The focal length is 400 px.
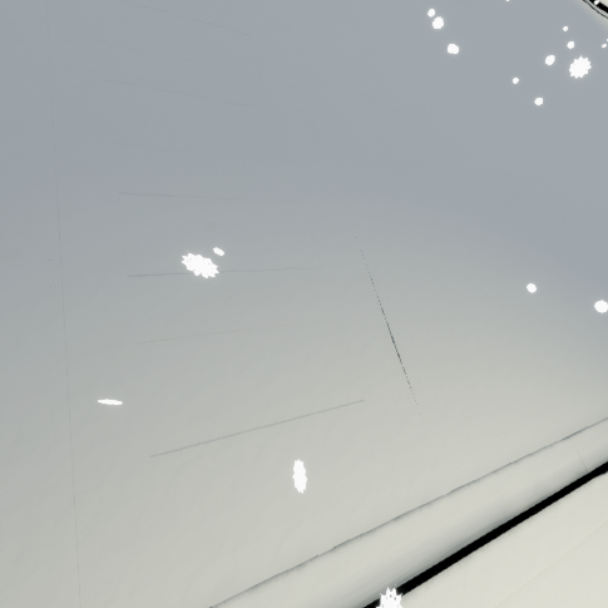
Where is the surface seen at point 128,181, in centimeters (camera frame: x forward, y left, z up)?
(362, 160, 113)

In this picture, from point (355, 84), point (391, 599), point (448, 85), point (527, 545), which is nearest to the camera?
point (391, 599)

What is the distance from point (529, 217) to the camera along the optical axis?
21.7ft

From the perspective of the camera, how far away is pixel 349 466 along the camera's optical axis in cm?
347

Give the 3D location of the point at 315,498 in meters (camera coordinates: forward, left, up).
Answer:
(3.24, -0.09, -1.51)

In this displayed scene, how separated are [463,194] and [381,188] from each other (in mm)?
1625

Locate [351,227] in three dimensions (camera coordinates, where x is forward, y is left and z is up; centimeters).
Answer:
(463, -56, 90)

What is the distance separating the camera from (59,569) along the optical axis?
2445mm

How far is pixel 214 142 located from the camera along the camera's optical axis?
14.0 ft

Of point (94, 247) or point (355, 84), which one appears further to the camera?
point (355, 84)

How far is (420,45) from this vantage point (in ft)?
24.9

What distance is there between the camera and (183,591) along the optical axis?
8.71 ft

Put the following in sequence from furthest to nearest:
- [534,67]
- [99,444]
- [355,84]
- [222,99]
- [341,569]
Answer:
[534,67], [355,84], [222,99], [341,569], [99,444]

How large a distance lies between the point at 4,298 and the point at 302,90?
4353mm

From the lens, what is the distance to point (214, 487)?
9.72ft

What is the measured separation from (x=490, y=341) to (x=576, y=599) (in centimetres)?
246

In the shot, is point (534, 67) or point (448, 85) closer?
point (448, 85)

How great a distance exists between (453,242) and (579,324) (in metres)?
2.42

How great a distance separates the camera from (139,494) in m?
2.76

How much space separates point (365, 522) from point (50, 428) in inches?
95.8

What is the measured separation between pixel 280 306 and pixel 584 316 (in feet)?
16.5

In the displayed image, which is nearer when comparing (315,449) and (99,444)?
(99,444)

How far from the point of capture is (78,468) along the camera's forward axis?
2.66 metres
